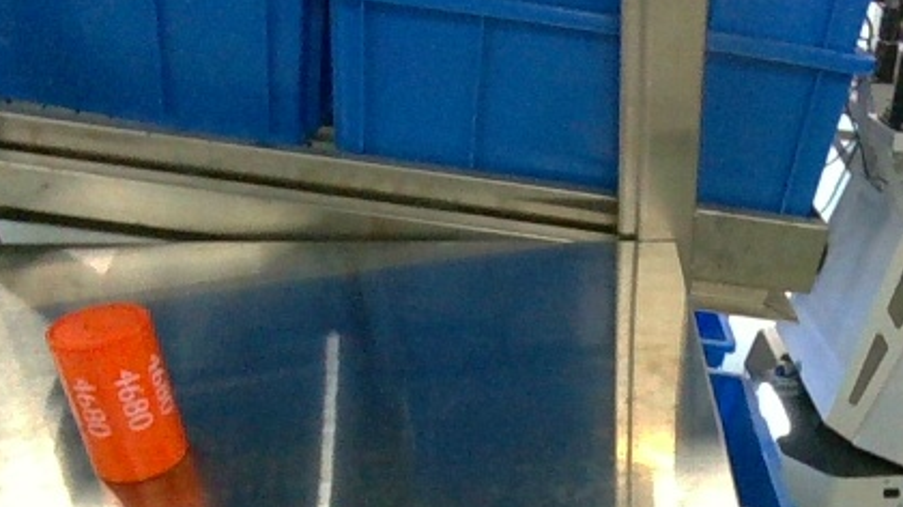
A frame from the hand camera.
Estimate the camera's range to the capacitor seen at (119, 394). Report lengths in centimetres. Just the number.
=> 42.5
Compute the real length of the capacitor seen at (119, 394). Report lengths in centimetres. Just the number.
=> 9.5
